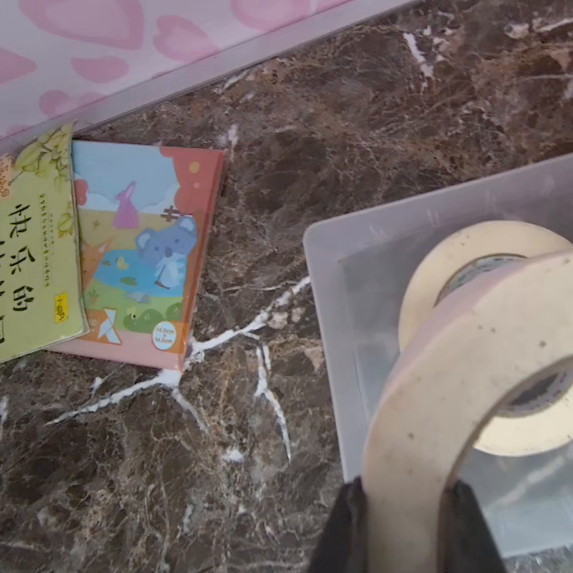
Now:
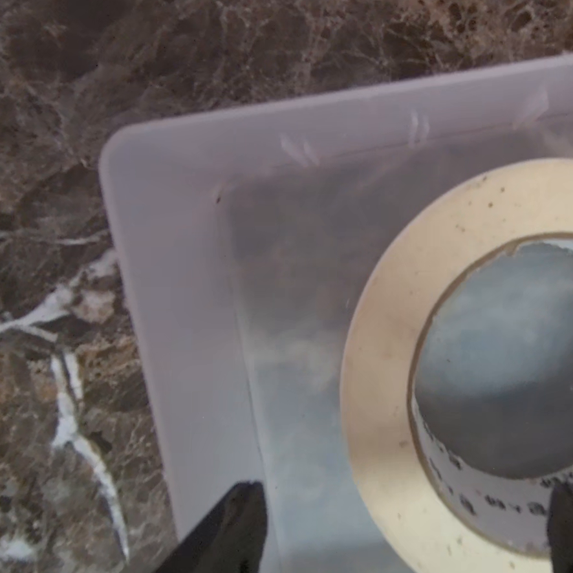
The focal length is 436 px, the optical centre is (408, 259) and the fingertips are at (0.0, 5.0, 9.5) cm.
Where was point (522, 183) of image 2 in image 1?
[477, 233]
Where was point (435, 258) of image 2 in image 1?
[438, 272]
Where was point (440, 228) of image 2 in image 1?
[440, 258]
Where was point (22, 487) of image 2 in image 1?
[239, 419]
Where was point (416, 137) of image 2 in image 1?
[433, 221]
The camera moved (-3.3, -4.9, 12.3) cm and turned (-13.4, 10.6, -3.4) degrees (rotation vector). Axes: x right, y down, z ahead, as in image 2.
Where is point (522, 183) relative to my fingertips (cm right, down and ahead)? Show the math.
In image 1: (477, 233)
Lens distortion: small
Corrected for the turn = (477, 233) rotated by (13.4, -10.6, 3.4) degrees = (401, 130)
Parallax in x = 401 - 522 = -121 px
Pixels from centre = 401 - 408 = -7 px
Depth = (focal length × move right - pixels from centre × move ahead) / parallax = (436 × (-3.3) - (-7) × 12.3) / (-121) = (-1438.8 - (-86.1)) / (-121) = -1352.7 / (-121) = 11.2 cm
Right of the camera ≈ 2.9 cm
Down from the camera ≈ -1.8 cm
From the fingertips = (right, down, depth) - fingertips = (2.9, -1.8, 11.2) - (0.0, 5.0, 9.5) = (2.9, -6.8, 1.7) cm
Between the fingers? no
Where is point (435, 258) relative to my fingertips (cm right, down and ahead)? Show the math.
In image 1: (438, 272)
Lens distortion: small
Corrected for the turn = (438, 272) rotated by (13.4, -10.6, 3.4) degrees = (359, 168)
Parallax in y = 168 - 258 = -90 px
Pixels from centre = 168 - 259 = -91 px
Depth = (focal length × move down - pixels from centre × move ahead) / parallax = (436 × (-4.9) - (-91) × 12.3) / (-90) = (-2136.4 - (-1119.3)) / (-90) = -1017.1 / (-90) = 11.3 cm
Right of the camera = (x - centre x) × depth / focal length = (435 - 408) × 11.3 / 436 = 0.7 cm
Down from the camera = (y - centre y) × depth / focal length = (258 - 259) × 11.3 / 436 = 0.0 cm
From the fingertips = (right, down, depth) - fingertips = (0.7, 0.0, 11.3) - (0.0, 5.0, 9.5) = (0.7, -5.0, 1.8) cm
Between the fingers? no
